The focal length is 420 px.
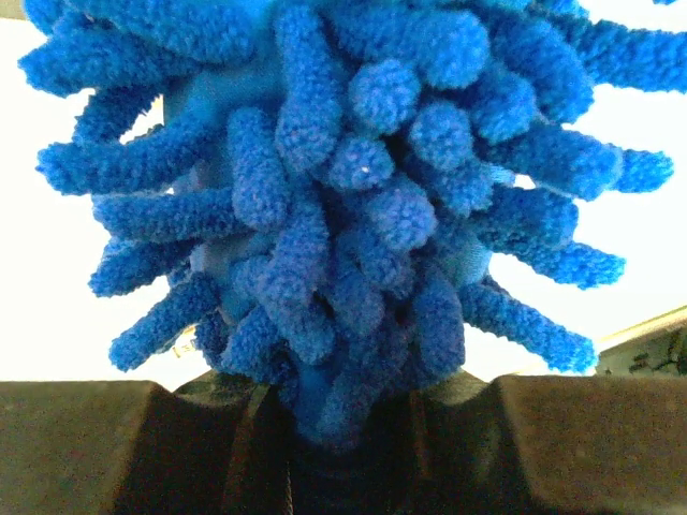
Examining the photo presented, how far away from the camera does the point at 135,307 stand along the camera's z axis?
44.7 centimetres

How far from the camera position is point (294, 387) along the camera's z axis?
0.082m

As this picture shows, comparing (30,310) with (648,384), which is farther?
(30,310)

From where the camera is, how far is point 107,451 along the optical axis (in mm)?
33

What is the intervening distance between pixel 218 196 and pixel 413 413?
0.148ft

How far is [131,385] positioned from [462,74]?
4.9cm

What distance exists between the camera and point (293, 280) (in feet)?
0.202

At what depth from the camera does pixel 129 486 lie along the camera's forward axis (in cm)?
3.3

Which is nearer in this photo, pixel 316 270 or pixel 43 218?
pixel 316 270

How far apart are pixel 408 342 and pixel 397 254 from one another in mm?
20

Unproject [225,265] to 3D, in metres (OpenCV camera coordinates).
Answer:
(-0.022, 0.002, 0.078)

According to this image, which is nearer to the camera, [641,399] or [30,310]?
[641,399]

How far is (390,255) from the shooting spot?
63mm

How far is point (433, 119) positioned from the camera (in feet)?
0.177

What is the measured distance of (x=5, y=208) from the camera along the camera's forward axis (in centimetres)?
43.7

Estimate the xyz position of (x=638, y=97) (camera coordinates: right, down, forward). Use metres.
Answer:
(0.273, -0.148, 0.386)

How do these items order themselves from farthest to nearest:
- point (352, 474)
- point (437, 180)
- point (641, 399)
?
point (352, 474), point (437, 180), point (641, 399)

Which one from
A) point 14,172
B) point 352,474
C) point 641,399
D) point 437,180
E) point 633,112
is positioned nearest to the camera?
point 641,399

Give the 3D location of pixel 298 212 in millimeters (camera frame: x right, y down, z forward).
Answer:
(-7, -6, 62)

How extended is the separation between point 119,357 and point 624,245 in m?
0.463

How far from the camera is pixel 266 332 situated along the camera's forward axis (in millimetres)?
76

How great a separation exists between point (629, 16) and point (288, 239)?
0.459m

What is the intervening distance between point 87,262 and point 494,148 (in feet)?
1.582
